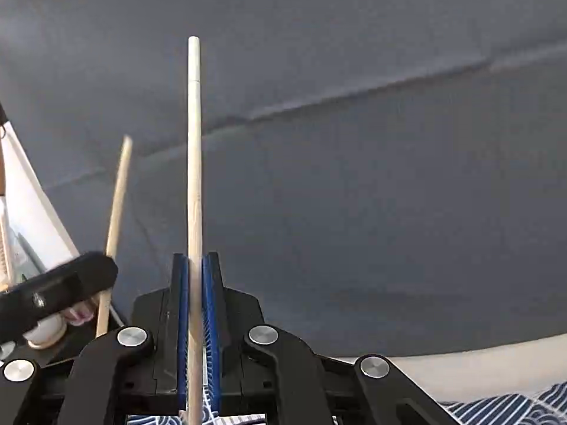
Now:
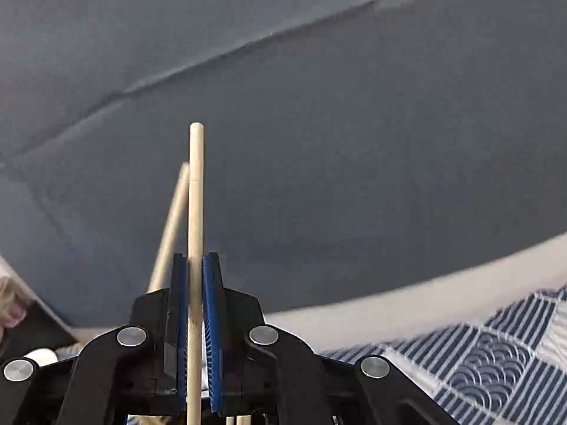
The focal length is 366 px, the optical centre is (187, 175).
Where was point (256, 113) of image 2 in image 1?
[367, 158]
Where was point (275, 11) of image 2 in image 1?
[397, 59]
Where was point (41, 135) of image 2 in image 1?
[148, 147]
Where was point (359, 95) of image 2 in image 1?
[465, 152]
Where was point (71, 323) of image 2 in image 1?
hidden
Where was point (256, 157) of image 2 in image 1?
[359, 201]
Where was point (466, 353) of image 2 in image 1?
[515, 423]
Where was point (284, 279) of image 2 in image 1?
[361, 327]
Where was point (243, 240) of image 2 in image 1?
[331, 281]
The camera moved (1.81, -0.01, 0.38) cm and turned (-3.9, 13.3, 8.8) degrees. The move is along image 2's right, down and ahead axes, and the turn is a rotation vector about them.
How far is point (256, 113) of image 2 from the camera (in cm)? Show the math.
In image 1: (367, 158)
Lens distortion: too large to triangulate
Estimated depth ≈ 28.2 cm
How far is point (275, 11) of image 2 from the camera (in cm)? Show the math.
In image 1: (397, 59)
Lens distortion: too large to triangulate
Estimated depth ≈ 23.4 cm
